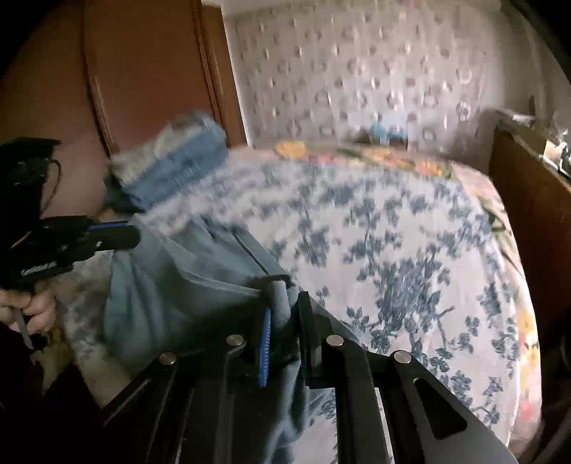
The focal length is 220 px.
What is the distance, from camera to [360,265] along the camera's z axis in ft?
0.715

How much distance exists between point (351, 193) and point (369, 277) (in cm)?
15.9

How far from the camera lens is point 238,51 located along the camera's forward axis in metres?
1.628

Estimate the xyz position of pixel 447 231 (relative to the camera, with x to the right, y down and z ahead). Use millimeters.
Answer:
(206, -20, 235)

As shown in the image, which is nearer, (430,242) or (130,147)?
(430,242)

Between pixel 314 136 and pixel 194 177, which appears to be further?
pixel 314 136

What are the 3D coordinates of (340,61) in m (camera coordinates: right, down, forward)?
(0.495, -1.535, 1.431)

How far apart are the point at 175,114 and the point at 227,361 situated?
1251 millimetres

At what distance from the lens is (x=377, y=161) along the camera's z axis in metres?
1.173

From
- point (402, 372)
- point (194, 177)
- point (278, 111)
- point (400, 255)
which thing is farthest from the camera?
point (278, 111)

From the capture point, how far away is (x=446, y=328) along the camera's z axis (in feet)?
0.486

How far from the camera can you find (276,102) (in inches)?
75.67

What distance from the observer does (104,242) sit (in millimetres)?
152

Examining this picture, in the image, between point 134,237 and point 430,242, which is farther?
point 430,242

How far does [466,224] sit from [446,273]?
0.370 feet

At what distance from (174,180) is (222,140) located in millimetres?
153

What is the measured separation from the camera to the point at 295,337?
107 millimetres

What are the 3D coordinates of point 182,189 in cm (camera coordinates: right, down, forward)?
(-20.5, -11.9, 44.6)

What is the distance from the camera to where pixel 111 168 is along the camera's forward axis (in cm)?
36.5

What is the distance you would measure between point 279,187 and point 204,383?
0.339m

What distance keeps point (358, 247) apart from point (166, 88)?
118.8 centimetres

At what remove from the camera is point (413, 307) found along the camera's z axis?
17.1 centimetres

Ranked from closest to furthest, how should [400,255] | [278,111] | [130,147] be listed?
[400,255] < [130,147] < [278,111]
